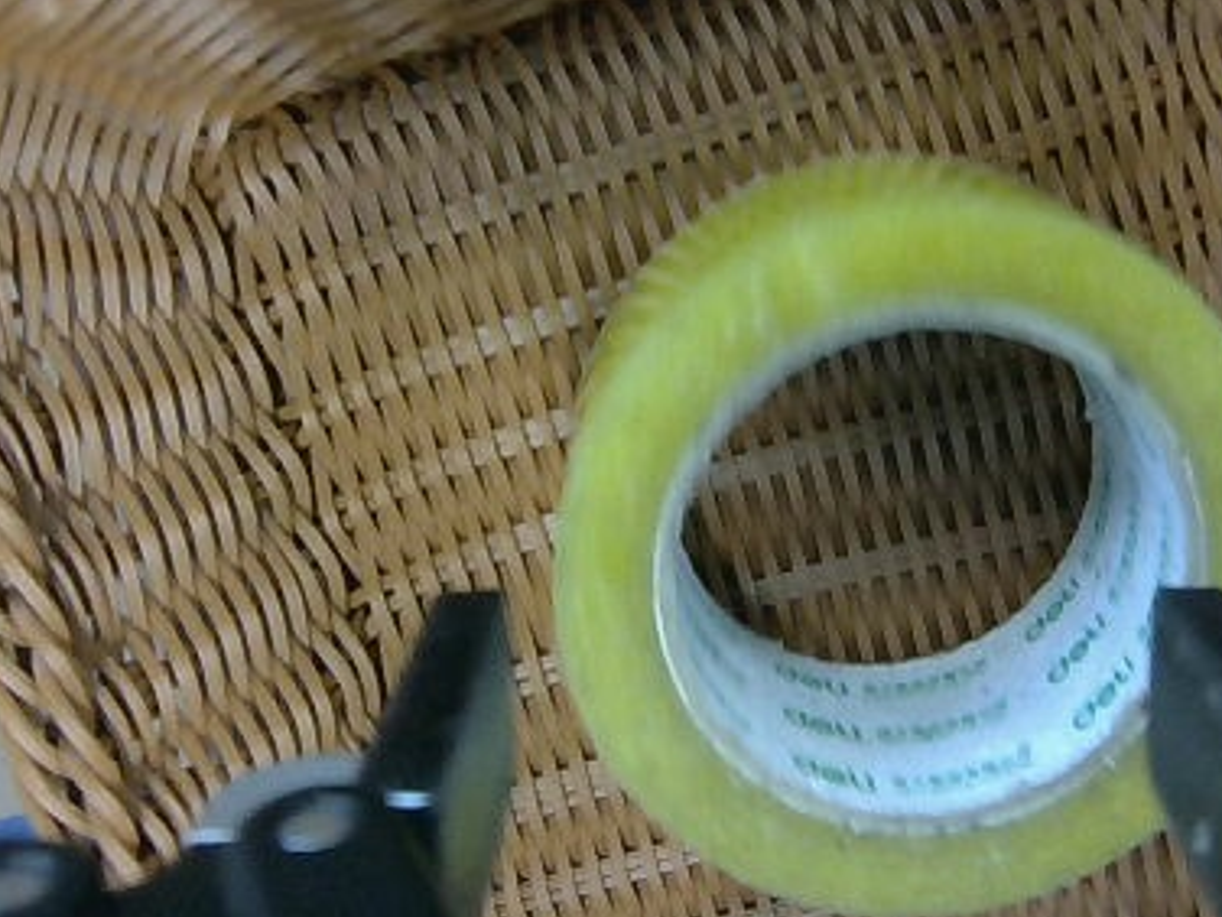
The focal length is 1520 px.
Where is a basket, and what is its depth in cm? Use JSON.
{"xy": [255, 115], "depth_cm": 26.9}
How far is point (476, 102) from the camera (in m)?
0.27
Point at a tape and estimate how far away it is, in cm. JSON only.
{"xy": [953, 782], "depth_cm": 24.2}
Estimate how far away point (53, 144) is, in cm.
24.0
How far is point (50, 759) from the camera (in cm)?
22.5
